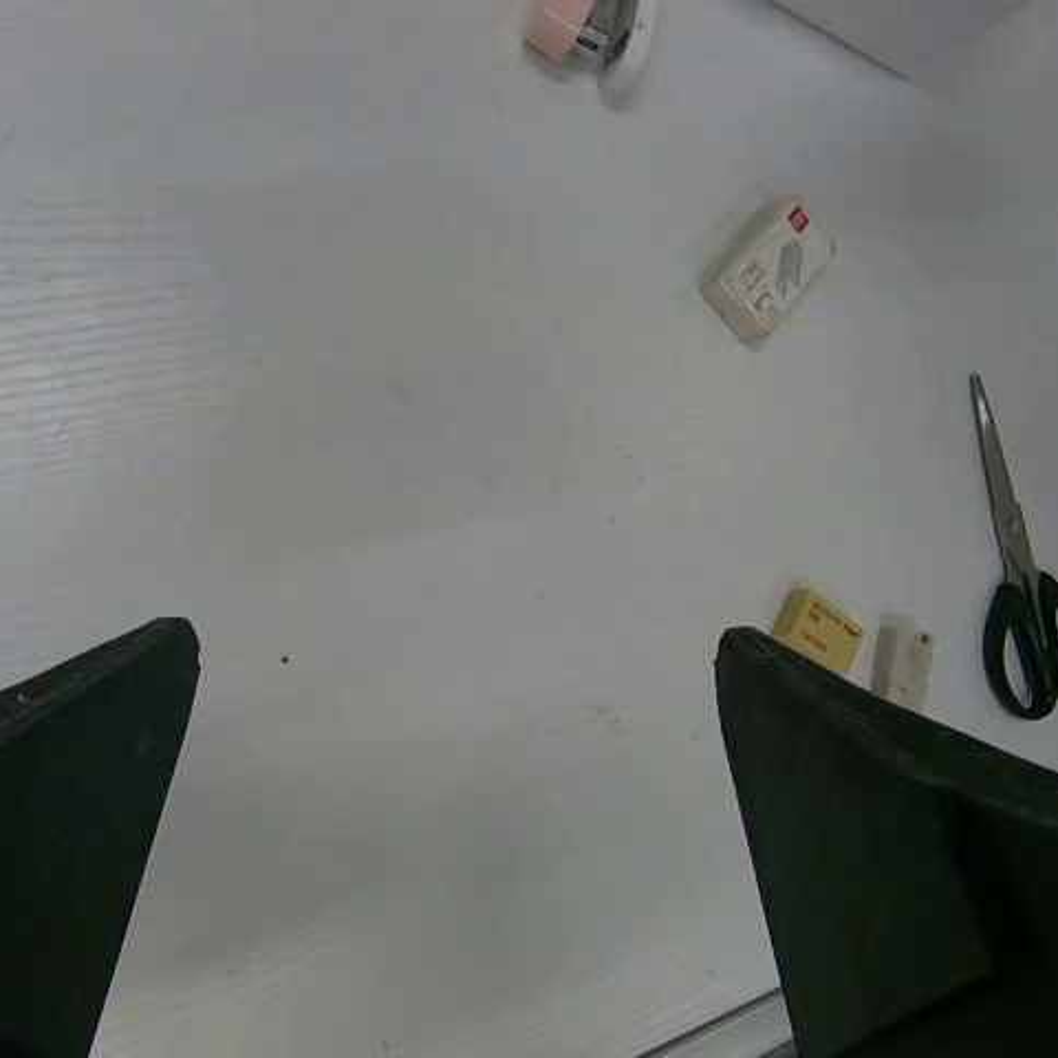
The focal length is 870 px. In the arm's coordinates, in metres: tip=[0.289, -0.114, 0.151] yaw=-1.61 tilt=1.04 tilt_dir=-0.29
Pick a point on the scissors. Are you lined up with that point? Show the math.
Scissors: pixel (1032, 600)
Where the gripper would land, going straight down: (301, 634)
Error right in the picture: about 0.327 m
Error up in the picture: about 0.015 m
Picture right, in the arm's axes = (cos(yaw), sin(yaw)) = (cos(-1.61), sin(-1.61)) = (-0.039, -0.999)
Picture up, in the arm's axes = (-sin(yaw), cos(yaw)) = (0.999, -0.039)
Move = error right * picture right + error up * picture up = 0.327 * (-0.039, -0.999) + 0.015 * (0.999, -0.039) = (0.002, -0.327) m
Goal = tip + move = (0.289, -0.114) + (0.002, -0.327) = (0.291, -0.441) m
Distance to move = sqrt(0.002^2 + (-0.327)^2) = 0.327 m
Lined up (within 0.02 m)? 0.327 >= 0.02, so no
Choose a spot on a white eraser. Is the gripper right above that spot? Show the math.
White eraser: pixel (783, 252)
Where the gripper would land, going straight down: (301, 634)
Error right in the picture: about 0.177 m
Error up in the picture: about 0.148 m
Picture right, in the arm's axes = (cos(yaw), sin(yaw)) = (cos(-1.61), sin(-1.61)) = (-0.039, -0.999)
Picture up, in the arm's axes = (-sin(yaw), cos(yaw)) = (0.999, -0.039)
Move = error right * picture right + error up * picture up = 0.177 * (-0.039, -0.999) + 0.148 * (0.999, -0.039) = (0.141, -0.183) m
Goal = tip + move = (0.289, -0.114) + (0.141, -0.183) = (0.430, -0.297) m
Distance to move = sqrt(0.141^2 + (-0.183)^2) = 0.231 m
Lined up (within 0.02 m)? 0.231 >= 0.02, so no
